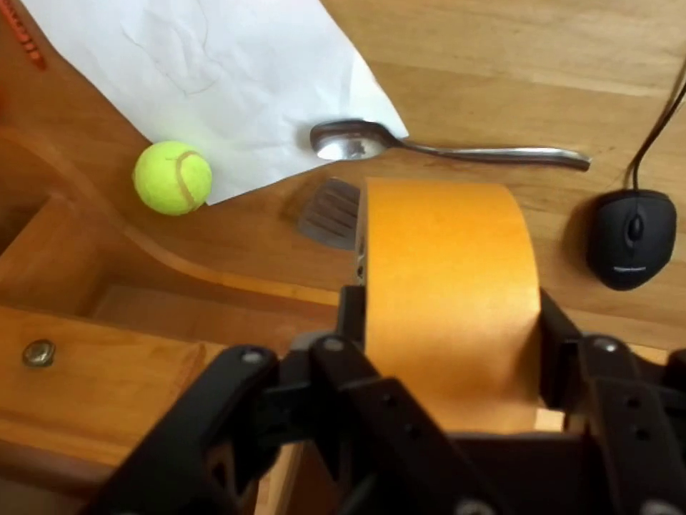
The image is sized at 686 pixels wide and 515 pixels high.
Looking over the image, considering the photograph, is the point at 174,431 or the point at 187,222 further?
the point at 187,222

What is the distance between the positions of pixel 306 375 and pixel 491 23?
11.25 inches

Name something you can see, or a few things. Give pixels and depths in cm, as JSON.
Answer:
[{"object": "spatula", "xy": [329, 214], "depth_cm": 45.3}, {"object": "black mouse", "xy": [631, 239], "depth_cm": 39.6}, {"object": "tennis ball", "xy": [173, 178], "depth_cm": 41.6}, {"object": "spoon", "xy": [479, 154], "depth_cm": 39.1}, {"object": "wide tape roll", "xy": [452, 265], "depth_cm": 15.0}, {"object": "paper", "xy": [252, 79], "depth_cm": 38.2}]

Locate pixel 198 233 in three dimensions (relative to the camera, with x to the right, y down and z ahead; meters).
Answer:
(-0.150, -0.025, 0.543)

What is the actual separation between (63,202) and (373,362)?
48.7cm

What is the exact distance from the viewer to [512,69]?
345 mm

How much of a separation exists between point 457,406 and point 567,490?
0.198 ft

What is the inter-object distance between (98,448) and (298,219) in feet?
0.818

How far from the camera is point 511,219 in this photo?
0.161 metres

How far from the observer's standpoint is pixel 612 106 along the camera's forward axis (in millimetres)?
350

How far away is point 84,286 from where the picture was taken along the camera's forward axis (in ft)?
1.887

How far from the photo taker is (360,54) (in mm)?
358

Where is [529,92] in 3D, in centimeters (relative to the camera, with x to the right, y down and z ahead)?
(12.6, -11.1, 35.4)

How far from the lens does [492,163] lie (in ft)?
1.301

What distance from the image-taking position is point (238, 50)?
14.37 inches

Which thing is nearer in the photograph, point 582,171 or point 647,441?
point 647,441

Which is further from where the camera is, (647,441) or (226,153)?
(226,153)

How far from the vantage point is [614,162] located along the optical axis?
38.1cm
